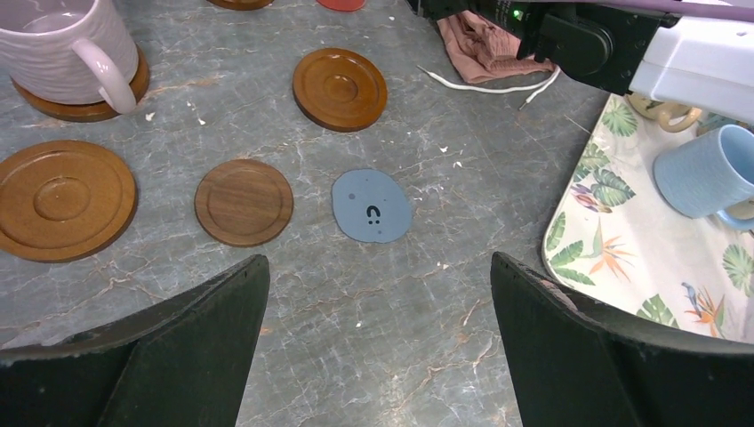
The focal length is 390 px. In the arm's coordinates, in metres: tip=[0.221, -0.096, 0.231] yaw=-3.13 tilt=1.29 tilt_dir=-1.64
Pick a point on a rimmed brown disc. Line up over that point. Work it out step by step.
Rimmed brown disc: at (67, 180)
Going straight down, the gripper lands at: (317, 327)
Offset right in the image ≈ -0.224 m
Offset up in the image ≈ 0.116 m
Image right, in the arm's axes = (cos(yaw), sin(yaw)) = (cos(-3.13), sin(-3.13)) = (-1.000, -0.012)
Image up, in the arm's axes = (-sin(yaw), cos(yaw)) = (0.012, -1.000)
Move = offset right × image right + offset up × image up = -0.224 × (-1.000, -0.012) + 0.116 × (0.012, -1.000) = (0.225, -0.113) m
Target = tip + move = (0.221, -0.096) + (0.225, -0.113) = (0.446, -0.209) m
Distance to move = √(0.225² + (-0.113)²) = 0.252 m
Lined up already (within 0.02 m)? 0.252 ≥ 0.02, so no
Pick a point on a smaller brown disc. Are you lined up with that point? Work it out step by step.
Smaller brown disc: at (244, 193)
Going straight down, the gripper lands at: (317, 327)
Offset right in the image ≈ -0.078 m
Offset up in the image ≈ 0.122 m
Image right, in the arm's axes = (cos(yaw), sin(yaw)) = (cos(-3.13), sin(-3.13)) = (-1.000, -0.012)
Image up, in the arm's axes = (-sin(yaw), cos(yaw)) = (0.012, -1.000)
Move = offset right × image right + offset up × image up = -0.078 × (-1.000, -0.012) + 0.122 × (0.012, -1.000) = (0.079, -0.121) m
Target = tip + move = (0.221, -0.096) + (0.079, -0.121) = (0.300, -0.217) m
Distance to move = √(0.079² + (-0.121)²) = 0.145 m
Lined up (within 0.02 m)? 0.145 ≥ 0.02, so no
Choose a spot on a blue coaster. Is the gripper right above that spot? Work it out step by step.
Blue coaster: at (370, 204)
Going straight down, the gripper lands at: (317, 327)
Offset right in the image ≈ 0.047 m
Offset up in the image ≈ 0.126 m
Image right, in the arm's axes = (cos(yaw), sin(yaw)) = (cos(-3.13), sin(-3.13)) = (-1.000, -0.012)
Image up, in the arm's axes = (-sin(yaw), cos(yaw)) = (0.012, -1.000)
Move = offset right × image right + offset up × image up = 0.047 × (-1.000, -0.012) + 0.126 × (0.012, -1.000) = (-0.045, -0.127) m
Target = tip + move = (0.221, -0.096) + (-0.045, -0.127) = (0.176, -0.223) m
Distance to move = √((-0.045)² + (-0.127)²) = 0.135 m
Lined up (within 0.02 m)? 0.135 ≥ 0.02, so no
